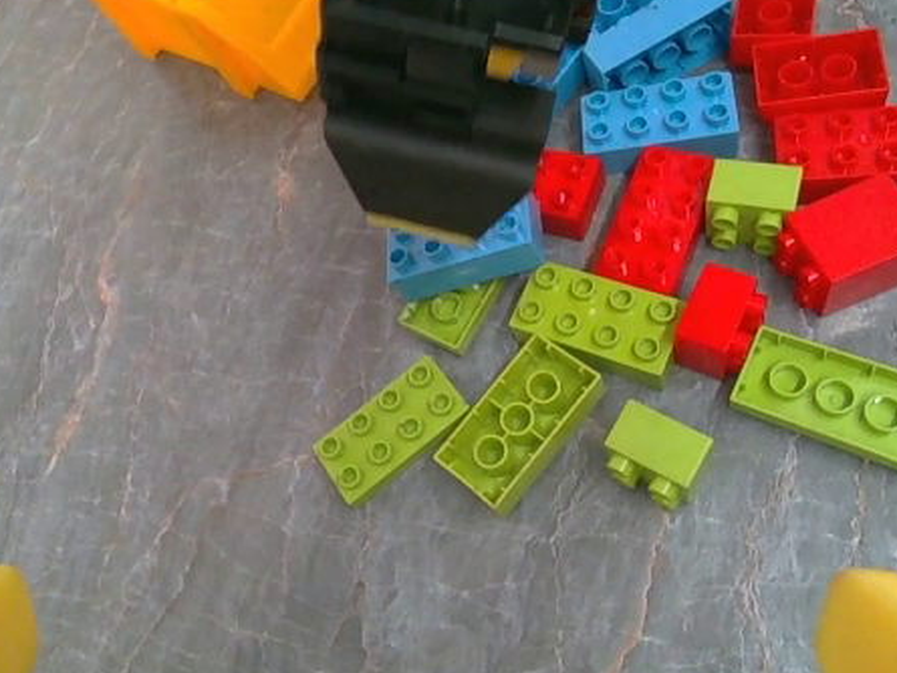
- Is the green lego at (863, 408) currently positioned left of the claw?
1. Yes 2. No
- 2.
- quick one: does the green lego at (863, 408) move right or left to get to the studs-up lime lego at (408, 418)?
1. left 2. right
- 1.
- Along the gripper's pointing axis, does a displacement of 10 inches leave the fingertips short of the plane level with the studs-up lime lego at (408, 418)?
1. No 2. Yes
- 1.
